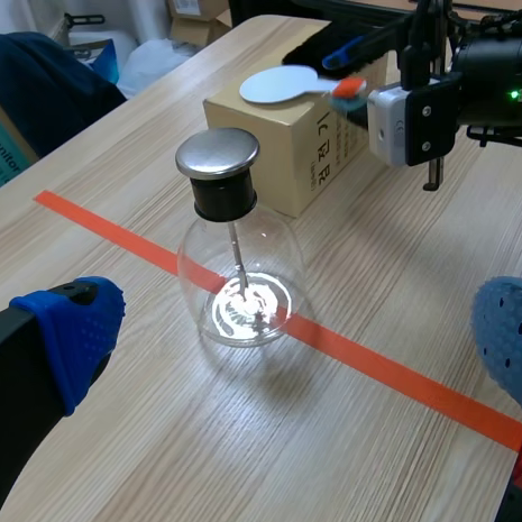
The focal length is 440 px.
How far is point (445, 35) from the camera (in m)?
0.249
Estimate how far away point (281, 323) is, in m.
0.336
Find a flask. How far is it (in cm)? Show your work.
Location: (241, 272)
Edge pixels: (184, 237), (294, 236)
Apparent size = sqrt((294 - 184)^2 + (237 - 236)^2) = 110 px
Actual size ≈ 7.6 cm
Distance from the camera = focal length * actual size / apparent size = 440 * 7.6 / 110 = 30.4 cm
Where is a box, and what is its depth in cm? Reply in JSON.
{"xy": [309, 143], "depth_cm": 38.4}
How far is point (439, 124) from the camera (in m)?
0.254
